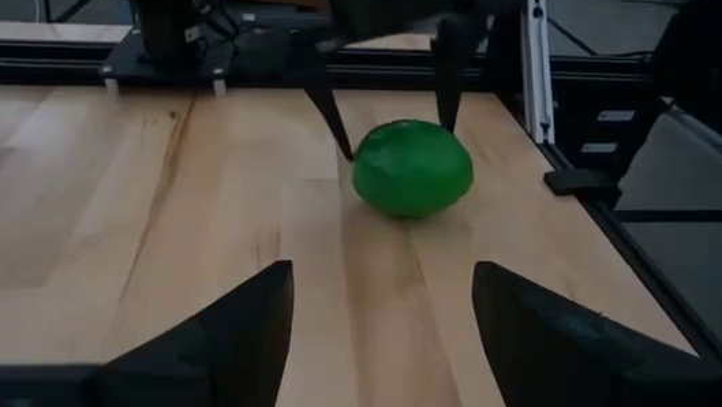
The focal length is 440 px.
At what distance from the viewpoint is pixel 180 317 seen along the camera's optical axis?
24.8 centimetres

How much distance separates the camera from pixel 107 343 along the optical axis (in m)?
0.231

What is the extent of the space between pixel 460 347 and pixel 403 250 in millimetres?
79

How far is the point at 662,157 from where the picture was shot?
2161 millimetres

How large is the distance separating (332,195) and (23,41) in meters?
0.416

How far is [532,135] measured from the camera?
44.4cm

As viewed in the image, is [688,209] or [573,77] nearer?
[573,77]

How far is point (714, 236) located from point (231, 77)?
1954 millimetres

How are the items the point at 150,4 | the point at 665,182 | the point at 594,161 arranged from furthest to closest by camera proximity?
the point at 665,182
the point at 594,161
the point at 150,4

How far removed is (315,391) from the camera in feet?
0.727

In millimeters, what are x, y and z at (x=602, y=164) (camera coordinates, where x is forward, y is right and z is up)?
(583, 316, 51)

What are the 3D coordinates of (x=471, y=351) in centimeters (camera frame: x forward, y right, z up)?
(24.8, 6.2, -8.3)

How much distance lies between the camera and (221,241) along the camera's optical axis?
296 millimetres

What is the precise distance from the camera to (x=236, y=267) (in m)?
0.280

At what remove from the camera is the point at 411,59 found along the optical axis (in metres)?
0.520

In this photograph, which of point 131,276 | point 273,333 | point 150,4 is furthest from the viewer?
point 150,4

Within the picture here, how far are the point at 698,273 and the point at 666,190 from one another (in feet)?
1.738

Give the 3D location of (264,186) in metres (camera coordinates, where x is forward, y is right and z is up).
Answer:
(0.347, -0.077, 0.013)

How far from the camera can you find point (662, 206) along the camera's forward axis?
6.043 feet

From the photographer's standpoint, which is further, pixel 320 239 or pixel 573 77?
pixel 573 77

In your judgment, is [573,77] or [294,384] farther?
[573,77]

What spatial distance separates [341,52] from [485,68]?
167 millimetres

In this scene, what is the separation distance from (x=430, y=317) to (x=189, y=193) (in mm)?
200
